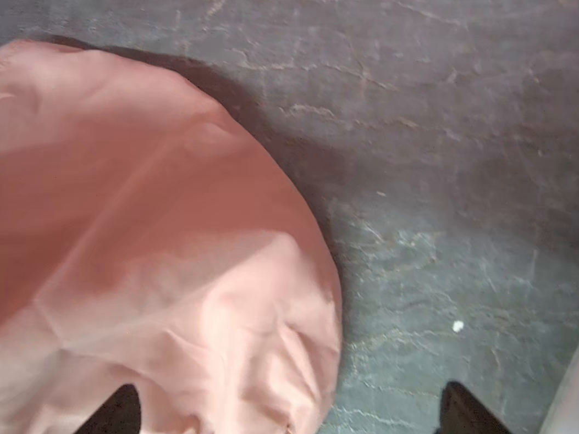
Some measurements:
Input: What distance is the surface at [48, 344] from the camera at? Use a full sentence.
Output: Relative to the camera, the surface at [48, 344] sits at a depth of 12.9 centimeters.
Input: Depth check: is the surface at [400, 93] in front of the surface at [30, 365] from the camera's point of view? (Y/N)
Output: N
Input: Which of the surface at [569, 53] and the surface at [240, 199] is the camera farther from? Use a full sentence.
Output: Of the surface at [569, 53] and the surface at [240, 199], the one farther from the camera is the surface at [569, 53].
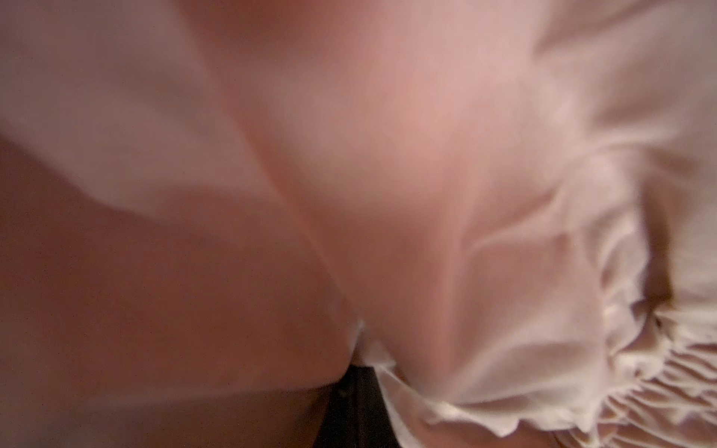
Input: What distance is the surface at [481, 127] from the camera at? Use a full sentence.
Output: Relative to the camera, the surface at [481, 127] sits at a depth of 6.3 centimeters.
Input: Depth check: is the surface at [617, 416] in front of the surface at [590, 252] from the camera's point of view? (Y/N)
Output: N
